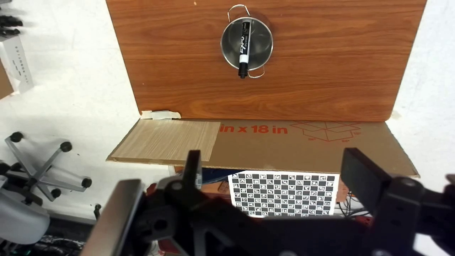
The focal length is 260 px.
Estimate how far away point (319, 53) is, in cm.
52.3
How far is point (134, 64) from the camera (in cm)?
60.9
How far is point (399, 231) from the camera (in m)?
0.080
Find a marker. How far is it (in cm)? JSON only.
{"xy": [245, 40], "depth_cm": 46.6}
